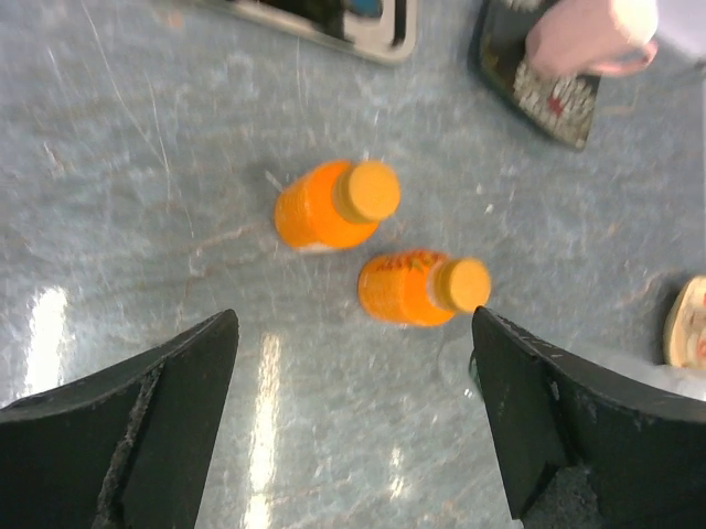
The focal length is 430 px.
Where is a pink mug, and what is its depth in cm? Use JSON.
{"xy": [579, 38], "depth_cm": 45.0}
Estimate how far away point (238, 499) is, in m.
0.332
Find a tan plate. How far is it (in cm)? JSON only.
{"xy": [685, 330], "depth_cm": 64.2}
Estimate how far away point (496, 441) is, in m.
0.126
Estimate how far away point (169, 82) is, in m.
0.330
